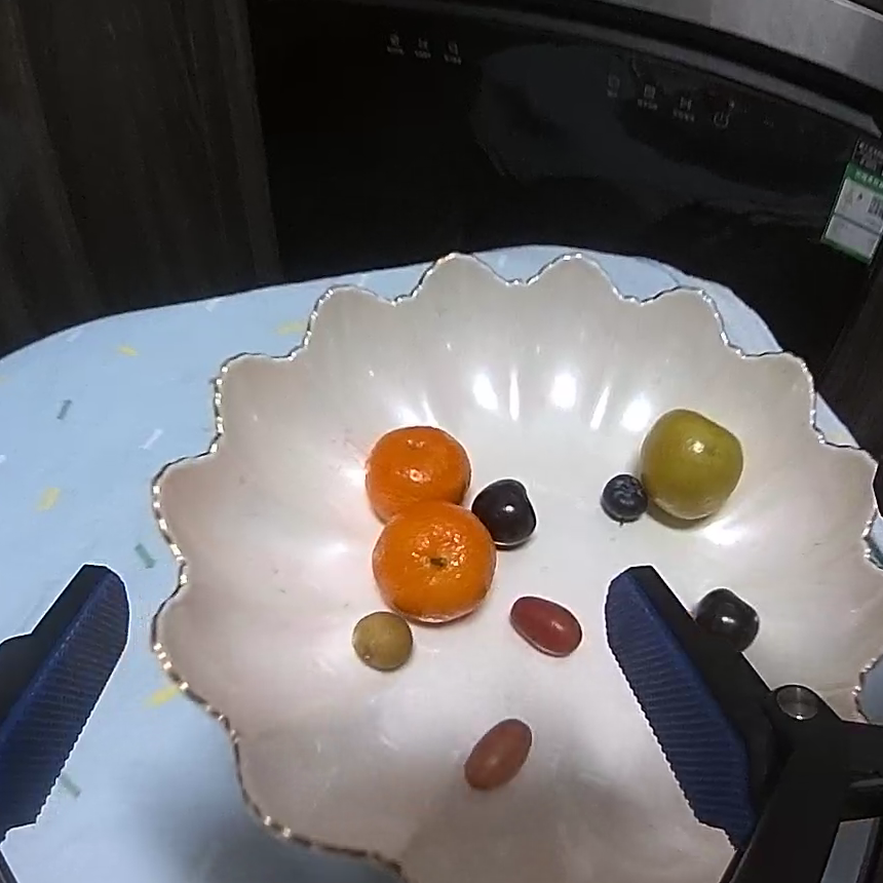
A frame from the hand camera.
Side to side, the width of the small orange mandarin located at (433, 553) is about 4.5 cm.
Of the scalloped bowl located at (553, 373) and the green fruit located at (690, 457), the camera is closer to the green fruit.
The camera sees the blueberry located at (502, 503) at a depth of 25.4 cm.
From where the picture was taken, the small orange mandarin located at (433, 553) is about 22.4 cm away.
